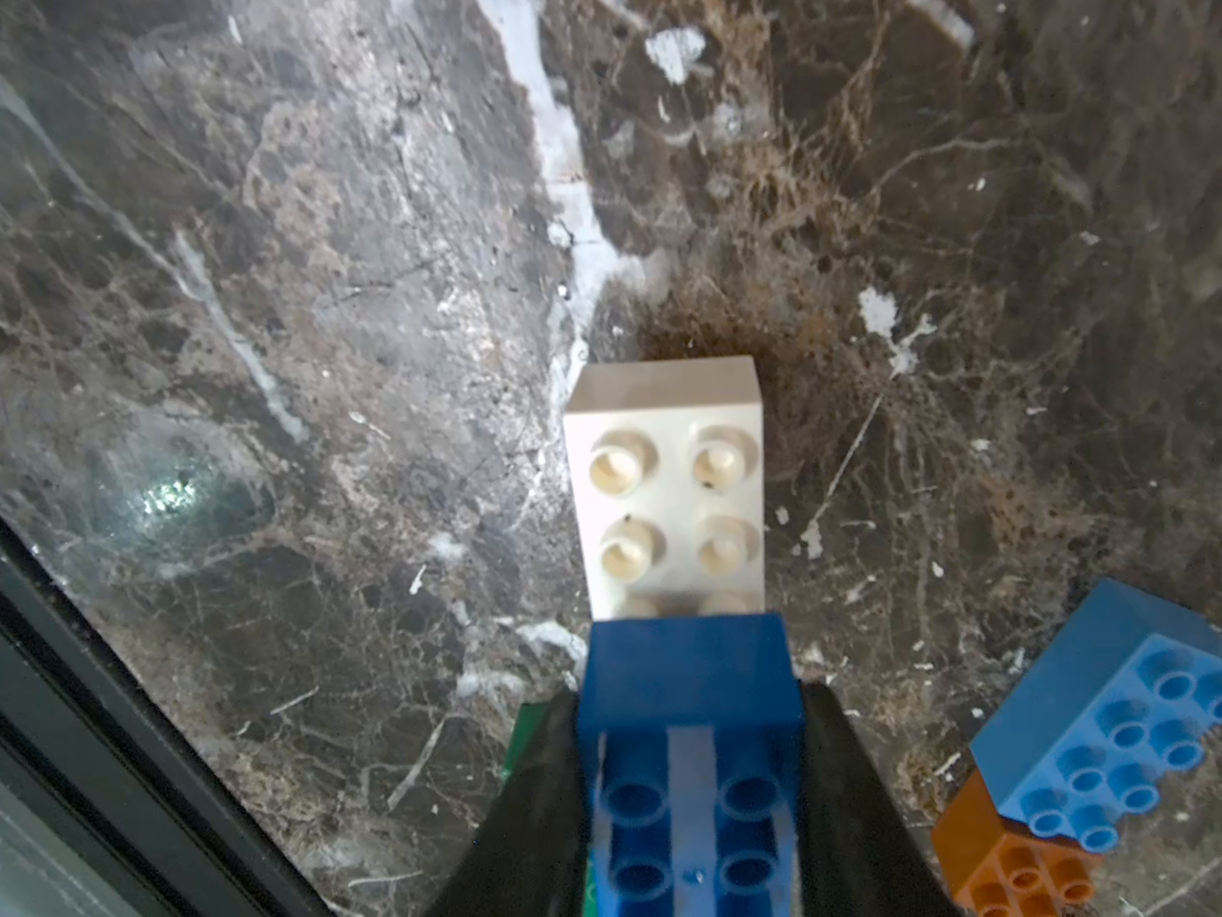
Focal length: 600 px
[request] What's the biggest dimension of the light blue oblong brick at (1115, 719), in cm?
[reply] 6.7 centimeters
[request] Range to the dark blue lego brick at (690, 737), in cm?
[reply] 8.4 centimeters
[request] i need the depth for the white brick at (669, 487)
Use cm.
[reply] 9.8 centimeters
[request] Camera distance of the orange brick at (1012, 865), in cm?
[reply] 16.4 centimeters
